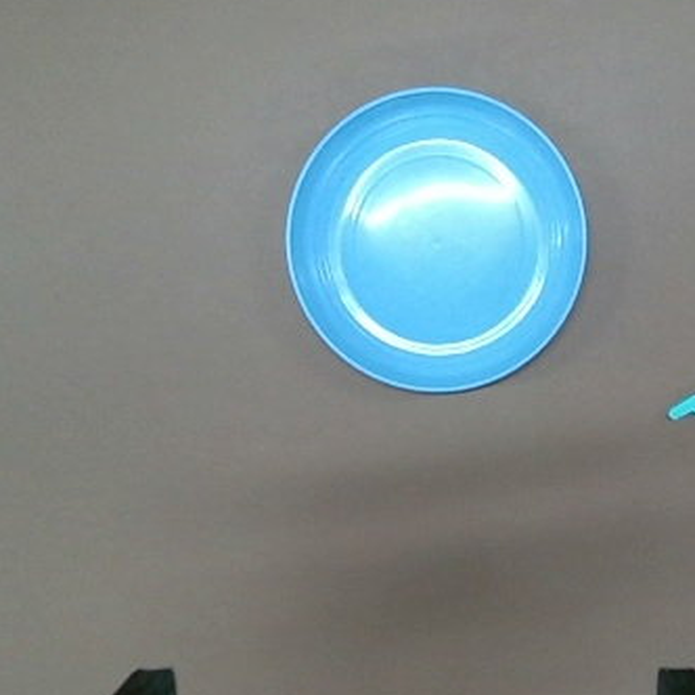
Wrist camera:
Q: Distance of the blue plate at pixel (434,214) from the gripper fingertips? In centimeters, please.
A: About 41.9 centimeters from the blue plate at pixel (434,214).
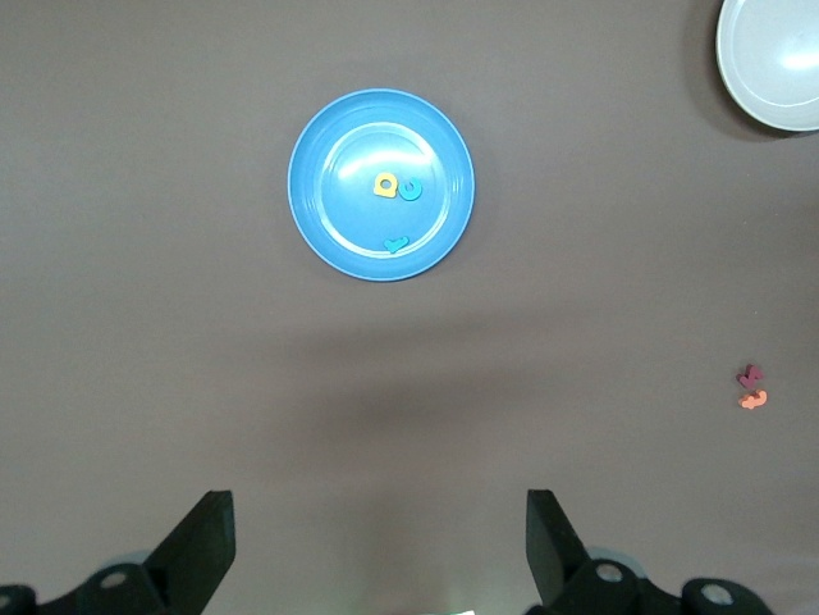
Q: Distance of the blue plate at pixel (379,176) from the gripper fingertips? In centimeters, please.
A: About 42.7 centimeters from the blue plate at pixel (379,176).
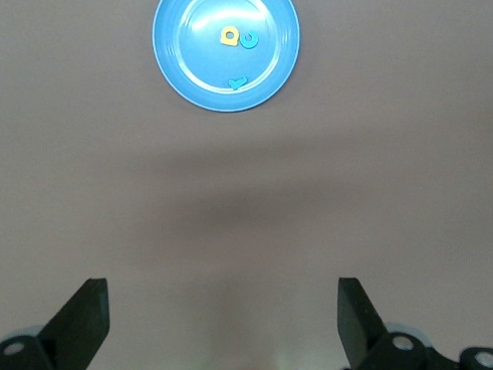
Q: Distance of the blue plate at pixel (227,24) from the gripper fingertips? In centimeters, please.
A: About 42.8 centimeters from the blue plate at pixel (227,24).
